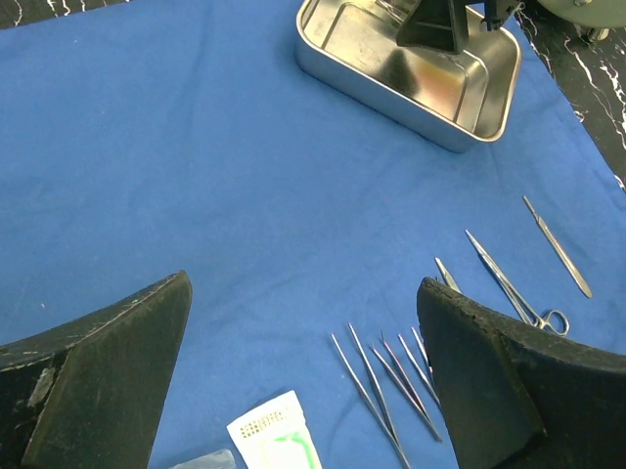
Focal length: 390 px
Question: How far sideways must you move the gripper to be aligned with the blue cloth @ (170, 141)?
Answer: 12.1 cm left

Question: please estimate depth for the blue cloth
Answer: 34.2 cm

